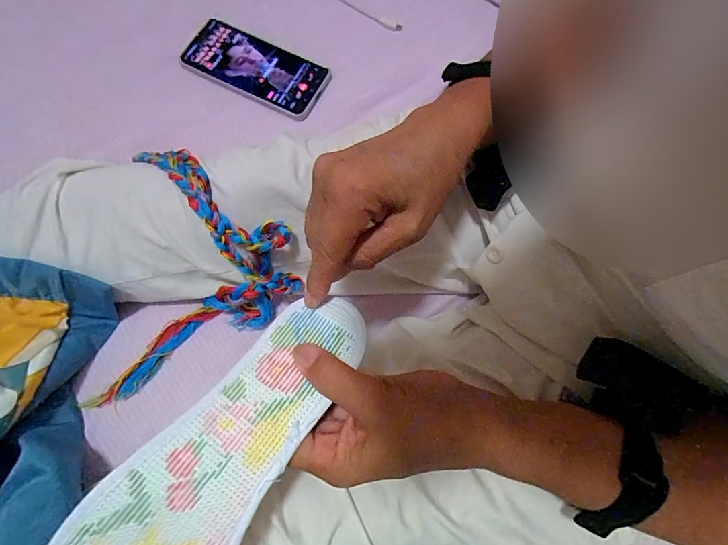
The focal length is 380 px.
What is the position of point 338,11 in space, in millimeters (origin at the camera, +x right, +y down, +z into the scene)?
(-32, -336, 488)

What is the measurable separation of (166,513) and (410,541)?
151 mm

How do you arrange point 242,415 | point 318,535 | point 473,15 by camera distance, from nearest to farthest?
point 242,415 < point 318,535 < point 473,15

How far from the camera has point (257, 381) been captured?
21.7cm

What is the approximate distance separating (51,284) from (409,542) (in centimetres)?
34.1

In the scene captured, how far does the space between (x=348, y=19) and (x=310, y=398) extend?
477 millimetres

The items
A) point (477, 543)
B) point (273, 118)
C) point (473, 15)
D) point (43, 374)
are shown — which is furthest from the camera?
point (473, 15)

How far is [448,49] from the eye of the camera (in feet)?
1.545

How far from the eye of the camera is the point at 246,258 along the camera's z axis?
0.327 meters

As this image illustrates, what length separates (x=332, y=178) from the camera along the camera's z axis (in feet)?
0.647

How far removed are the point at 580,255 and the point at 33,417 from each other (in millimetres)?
440

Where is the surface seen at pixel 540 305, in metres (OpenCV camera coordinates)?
(0.141, 0.027, 0.304)

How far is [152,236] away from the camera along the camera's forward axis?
32.3 cm

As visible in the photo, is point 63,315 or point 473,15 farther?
point 473,15

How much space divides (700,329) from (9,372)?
462mm

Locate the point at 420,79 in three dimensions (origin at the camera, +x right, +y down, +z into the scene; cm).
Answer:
(6.9, -23.6, 46.2)

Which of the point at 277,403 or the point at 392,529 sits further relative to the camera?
the point at 392,529

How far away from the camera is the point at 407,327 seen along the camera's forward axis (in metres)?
0.356

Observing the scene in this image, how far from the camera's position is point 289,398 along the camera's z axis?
8.45 inches

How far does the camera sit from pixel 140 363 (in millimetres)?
336

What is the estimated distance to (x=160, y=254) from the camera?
328mm

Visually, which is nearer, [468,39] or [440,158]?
[440,158]

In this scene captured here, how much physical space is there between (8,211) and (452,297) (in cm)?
39.8
